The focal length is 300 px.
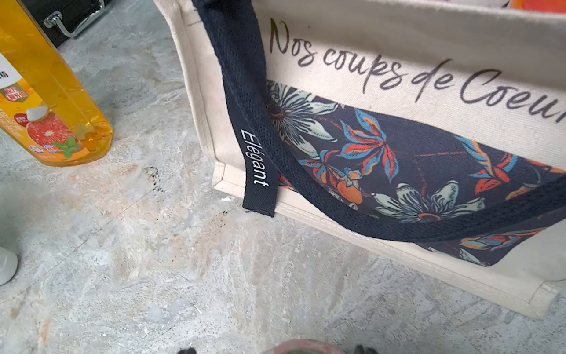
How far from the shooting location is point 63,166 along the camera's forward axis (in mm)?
380

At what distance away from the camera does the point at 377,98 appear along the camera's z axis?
0.612 feet

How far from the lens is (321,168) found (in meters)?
0.26

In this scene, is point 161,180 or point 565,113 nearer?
point 565,113

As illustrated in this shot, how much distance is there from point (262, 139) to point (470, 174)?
0.440 ft

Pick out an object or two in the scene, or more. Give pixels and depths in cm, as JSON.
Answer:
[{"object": "marbled tabletop", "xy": [158, 277], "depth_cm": 30.0}]

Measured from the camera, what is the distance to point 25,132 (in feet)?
1.07

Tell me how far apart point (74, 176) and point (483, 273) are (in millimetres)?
474

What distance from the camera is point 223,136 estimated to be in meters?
0.29

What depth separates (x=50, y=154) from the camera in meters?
0.36

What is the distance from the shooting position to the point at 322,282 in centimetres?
29.4

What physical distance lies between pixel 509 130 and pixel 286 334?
0.22 metres

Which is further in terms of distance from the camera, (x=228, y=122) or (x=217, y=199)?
(x=217, y=199)

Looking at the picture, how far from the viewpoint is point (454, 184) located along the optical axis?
203mm

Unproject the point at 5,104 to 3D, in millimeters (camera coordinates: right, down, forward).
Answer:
(-286, -69, 296)

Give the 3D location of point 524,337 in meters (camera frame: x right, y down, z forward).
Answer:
(0.213, 0.133, 0.264)

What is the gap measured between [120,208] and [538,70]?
1.243ft

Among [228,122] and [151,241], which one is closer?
[228,122]
